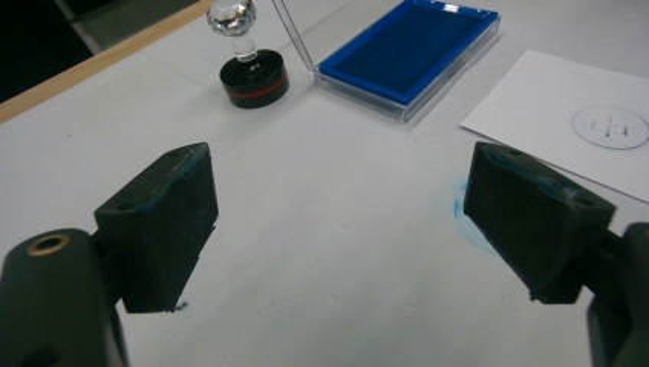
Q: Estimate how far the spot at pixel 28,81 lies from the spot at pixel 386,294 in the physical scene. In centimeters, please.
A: I'd say 172.2 cm.
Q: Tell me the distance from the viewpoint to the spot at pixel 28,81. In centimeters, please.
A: It's roughly 130.3 cm from the lens.
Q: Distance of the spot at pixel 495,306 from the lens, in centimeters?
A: Approximately 14.8 cm.
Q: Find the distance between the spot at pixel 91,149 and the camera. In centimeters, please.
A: It's about 26.6 cm away.
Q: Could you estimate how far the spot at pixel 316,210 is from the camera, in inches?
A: The camera is 7.7 in from the spot at pixel 316,210.
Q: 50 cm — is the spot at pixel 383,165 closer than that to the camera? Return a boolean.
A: true
